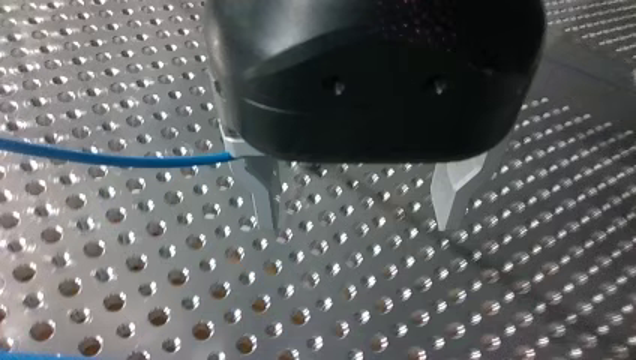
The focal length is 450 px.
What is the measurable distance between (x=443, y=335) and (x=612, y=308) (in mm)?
111

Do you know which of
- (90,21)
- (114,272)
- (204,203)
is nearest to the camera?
(114,272)

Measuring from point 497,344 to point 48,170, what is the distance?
0.241 m

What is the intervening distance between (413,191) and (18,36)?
260mm

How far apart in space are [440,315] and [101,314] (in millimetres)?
159

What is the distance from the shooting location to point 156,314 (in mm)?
198

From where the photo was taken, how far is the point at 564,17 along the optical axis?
492mm

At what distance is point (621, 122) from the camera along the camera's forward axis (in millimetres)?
397

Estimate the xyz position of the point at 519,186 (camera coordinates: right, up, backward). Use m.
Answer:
(0.135, 0.005, -0.315)

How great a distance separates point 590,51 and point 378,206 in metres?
0.340

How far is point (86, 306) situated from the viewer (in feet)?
0.629

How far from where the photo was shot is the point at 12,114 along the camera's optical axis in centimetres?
24.2

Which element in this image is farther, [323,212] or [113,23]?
[113,23]

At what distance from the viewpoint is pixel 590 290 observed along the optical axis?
267 mm

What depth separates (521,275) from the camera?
0.865 ft

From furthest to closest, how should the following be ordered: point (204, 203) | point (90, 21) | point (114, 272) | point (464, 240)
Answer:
1. point (90, 21)
2. point (464, 240)
3. point (204, 203)
4. point (114, 272)

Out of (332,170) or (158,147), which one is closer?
(158,147)

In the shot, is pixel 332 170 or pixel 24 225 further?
pixel 332 170

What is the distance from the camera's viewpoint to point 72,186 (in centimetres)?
22.5

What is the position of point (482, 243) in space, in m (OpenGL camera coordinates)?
(0.095, -0.030, -0.272)

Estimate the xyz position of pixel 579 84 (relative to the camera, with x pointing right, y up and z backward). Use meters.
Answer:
(0.234, 0.100, -0.416)

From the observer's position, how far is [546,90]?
39.5 cm

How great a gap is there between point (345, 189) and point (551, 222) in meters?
0.139
